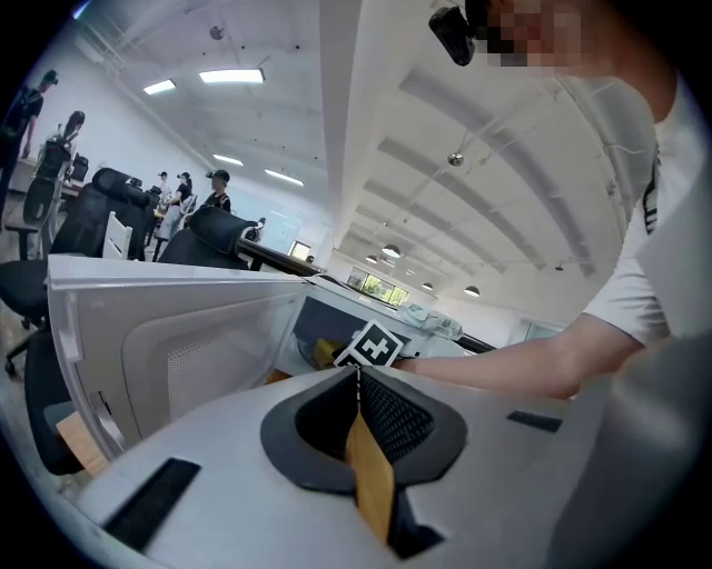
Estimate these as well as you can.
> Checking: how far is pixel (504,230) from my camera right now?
Estimated at 324 cm.
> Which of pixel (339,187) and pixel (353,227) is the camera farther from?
Pixel (353,227) is further away.
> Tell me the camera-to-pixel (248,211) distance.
I'd say 466 cm.
